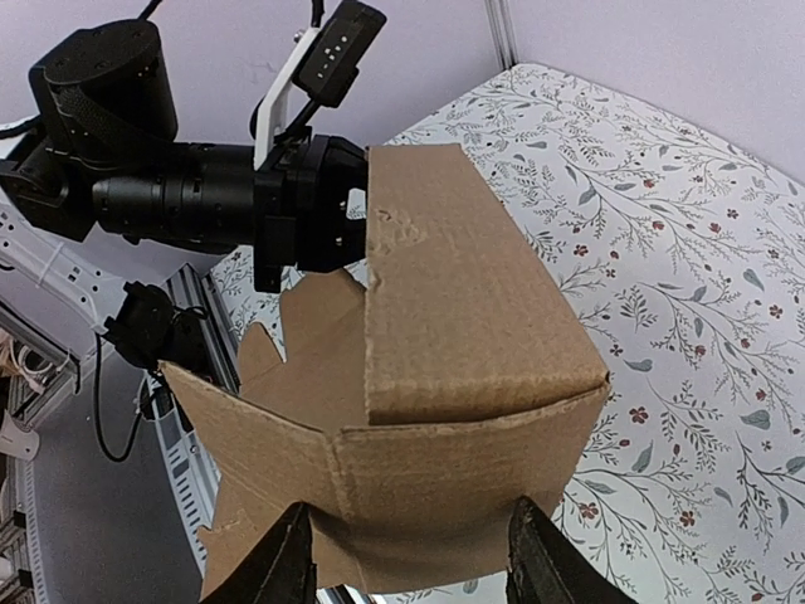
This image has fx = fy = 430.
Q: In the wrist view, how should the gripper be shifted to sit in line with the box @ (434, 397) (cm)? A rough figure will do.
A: 0 to the right, 4 up
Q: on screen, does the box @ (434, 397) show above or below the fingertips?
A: above
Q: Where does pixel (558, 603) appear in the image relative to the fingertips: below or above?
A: below
